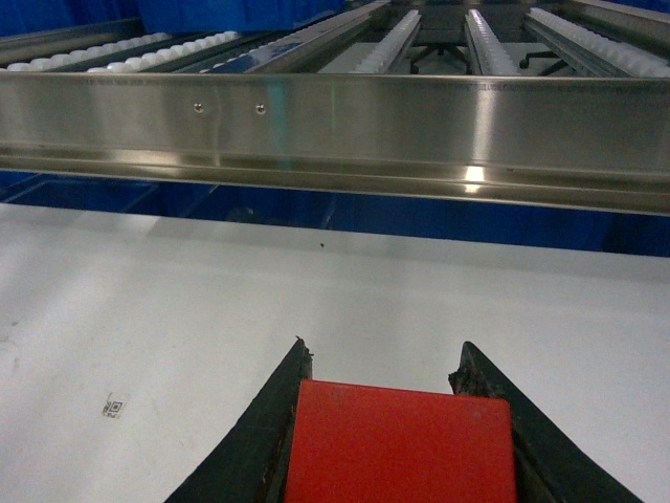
At what distance from the camera does pixel (x=387, y=464) appear?
[A] 29 mm [B] 63 mm
[B] 63 mm
depth of pixel (x=309, y=464)
[A] 14 mm [B] 7 mm [C] 64 mm [D] 30 mm
[C] 64 mm
In terms of distance from the camera, by what margin does pixel (x=175, y=411) exceed pixel (x=244, y=446)?
[A] 260 mm [B] 490 mm
[A] 260 mm
How far back from the lens is pixel (x=570, y=282)?
[A] 398 mm [B] 667 mm [C] 1116 mm
[A] 398 mm
Give me the depth of pixel (x=552, y=487).
[A] 20 mm [B] 62 mm [C] 35 mm [D] 11 mm
[B] 62 mm
Tell me the distance between the camera and pixel (x=54, y=136).
[A] 279 mm [B] 612 mm [C] 413 mm
[C] 413 mm
How long would a straight line from pixel (x=244, y=446) to pixel (x=175, y=411) be?
[A] 300 mm [B] 177 mm
[A] 300 mm
